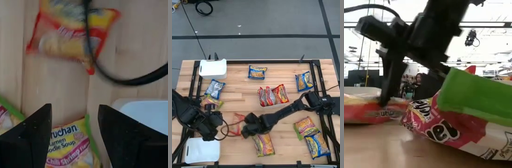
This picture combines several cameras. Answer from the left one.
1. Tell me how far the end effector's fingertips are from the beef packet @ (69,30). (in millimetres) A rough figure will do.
230
